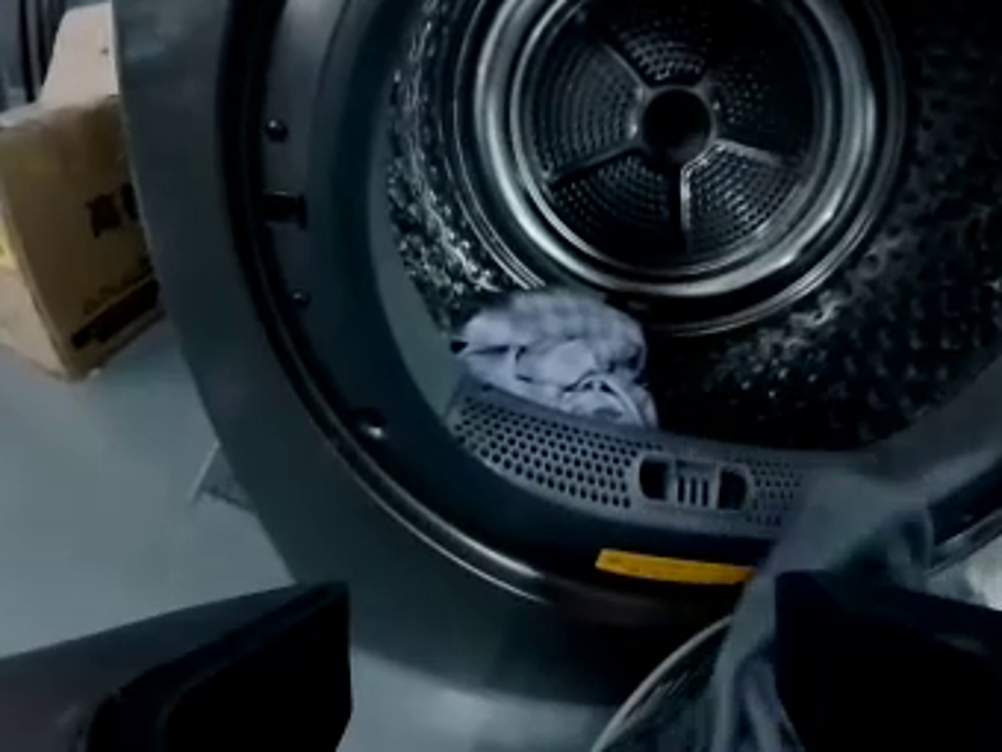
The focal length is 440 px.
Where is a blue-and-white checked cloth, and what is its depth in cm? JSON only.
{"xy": [561, 349], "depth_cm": 31.6}
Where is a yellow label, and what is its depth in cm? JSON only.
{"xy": [667, 570], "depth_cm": 26.5}
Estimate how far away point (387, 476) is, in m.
0.232
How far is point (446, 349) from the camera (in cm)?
26.9
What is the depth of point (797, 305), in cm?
57.5
